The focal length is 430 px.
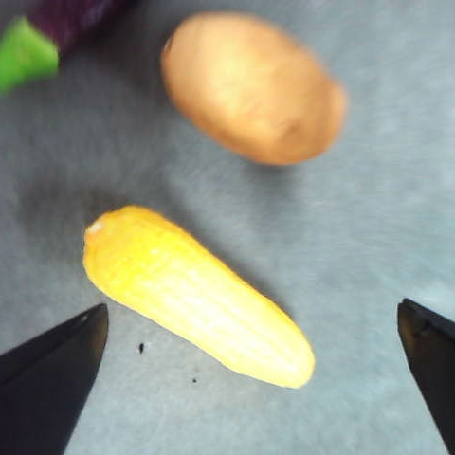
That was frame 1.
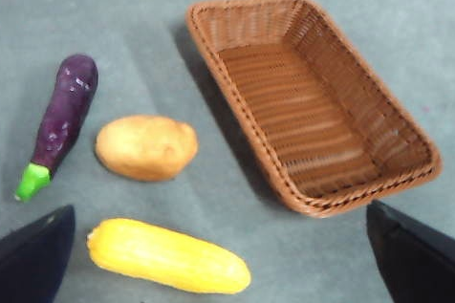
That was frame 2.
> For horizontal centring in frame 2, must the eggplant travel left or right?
right
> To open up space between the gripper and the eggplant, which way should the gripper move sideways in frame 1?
right
